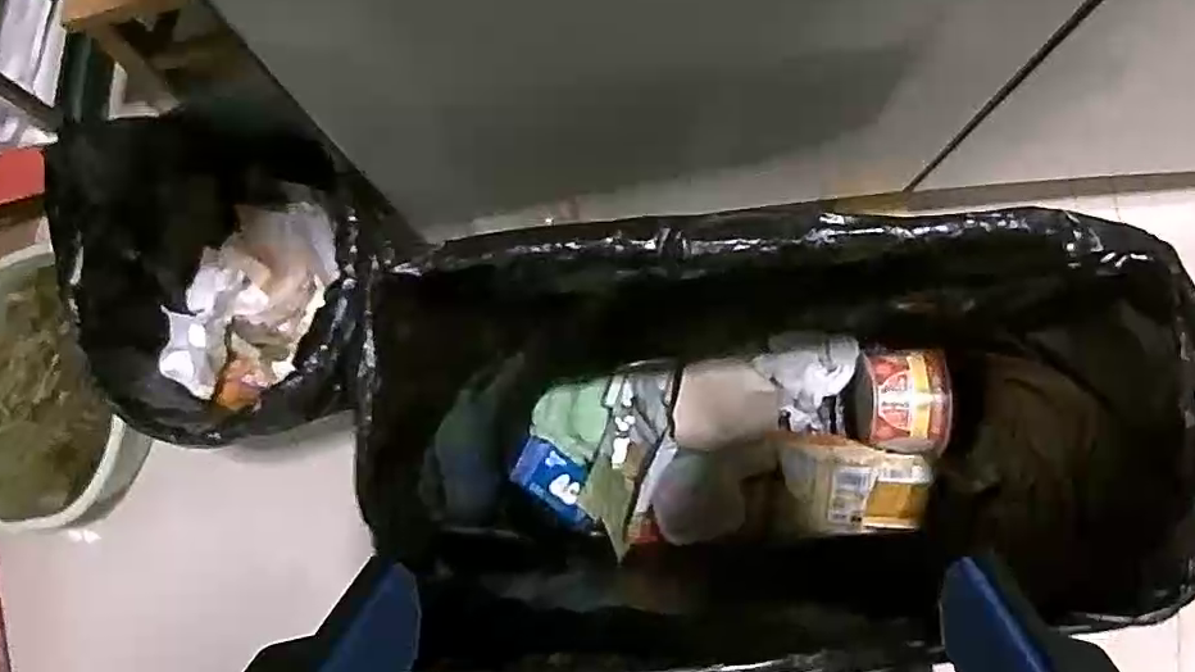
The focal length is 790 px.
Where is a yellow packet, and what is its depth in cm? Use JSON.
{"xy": [853, 486], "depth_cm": 64.2}
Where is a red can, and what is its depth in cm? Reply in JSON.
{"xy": [904, 396], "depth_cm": 62.6}
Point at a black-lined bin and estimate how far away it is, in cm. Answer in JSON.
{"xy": [1103, 262], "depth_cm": 35.1}
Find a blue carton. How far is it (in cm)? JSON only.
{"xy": [558, 480], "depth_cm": 60.2}
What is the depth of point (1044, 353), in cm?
48.3
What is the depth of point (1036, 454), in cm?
50.3
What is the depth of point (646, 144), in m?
0.471
